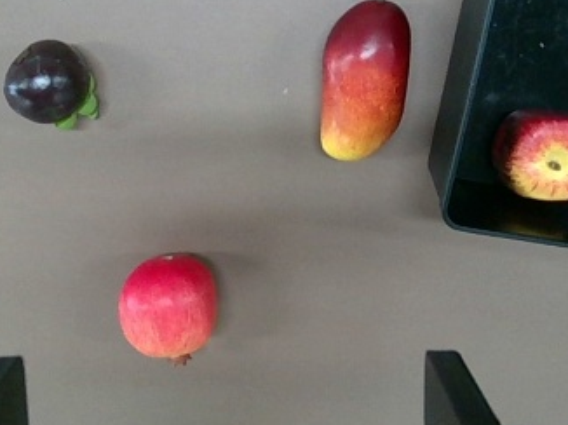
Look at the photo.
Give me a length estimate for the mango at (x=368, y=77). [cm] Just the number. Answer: 11.5
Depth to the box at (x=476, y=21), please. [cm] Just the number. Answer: 44.8
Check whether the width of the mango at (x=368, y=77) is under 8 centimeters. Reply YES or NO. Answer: YES
